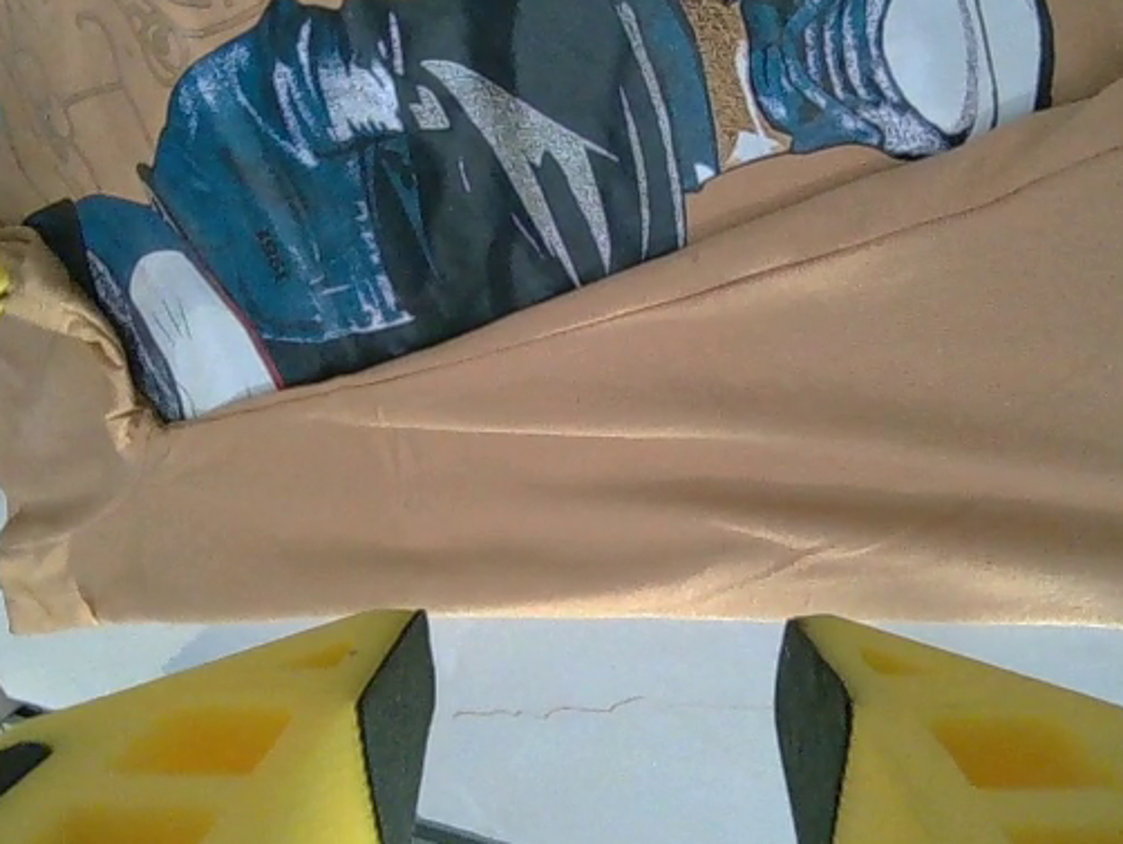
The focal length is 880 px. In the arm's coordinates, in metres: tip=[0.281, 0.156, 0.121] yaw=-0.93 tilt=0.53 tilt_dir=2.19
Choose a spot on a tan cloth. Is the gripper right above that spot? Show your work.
Tan cloth: at (992, 381)
Going straight down, the gripper lands at: (875, 299)
Gap right in the image ≈ 0.025 m
Gap up in the image ≈ -0.013 m
Image right, in the arm's axes = (cos(yaw), sin(yaw)) = (cos(-0.93), sin(-0.93)) = (0.598, -0.802)
Image up, in the arm's axes = (-sin(yaw), cos(yaw)) = (0.802, 0.598)
Move = gap right * image right + gap up * image up = 0.025 * (0.598, -0.802) + (-0.013) * (0.802, 0.598) = (0.005, -0.028) m
Target = tip + move = (0.281, 0.156) + (0.005, -0.028) = (0.286, 0.128) m
Distance to move = sqrt(0.005^2 + (-0.028)^2) = 0.028 m
Lined up (within 0.02 m)? 0.028 >= 0.02, so no
